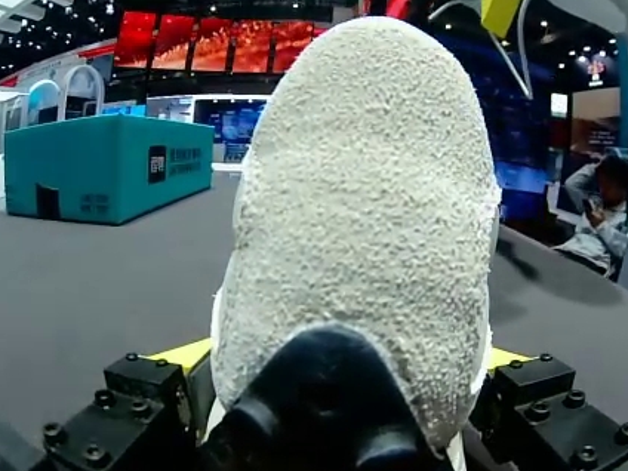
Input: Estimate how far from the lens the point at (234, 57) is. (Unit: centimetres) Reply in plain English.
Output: In this image, the depth of the point at (234, 57) is roughly 481.2 cm.
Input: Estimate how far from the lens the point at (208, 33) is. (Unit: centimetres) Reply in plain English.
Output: In this image, the depth of the point at (208, 33) is roughly 460.5 cm.
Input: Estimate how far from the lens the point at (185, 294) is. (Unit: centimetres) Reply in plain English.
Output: In this image, the depth of the point at (185, 294) is roughly 20.7 cm.
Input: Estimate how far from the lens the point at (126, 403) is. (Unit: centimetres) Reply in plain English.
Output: In this image, the depth of the point at (126, 403) is roughly 5.8 cm.
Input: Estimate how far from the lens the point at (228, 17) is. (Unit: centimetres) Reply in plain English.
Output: In this image, the depth of the point at (228, 17) is roughly 453.1 cm.
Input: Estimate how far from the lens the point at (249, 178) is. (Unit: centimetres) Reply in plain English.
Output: In this image, the depth of the point at (249, 178) is roughly 5.1 cm.
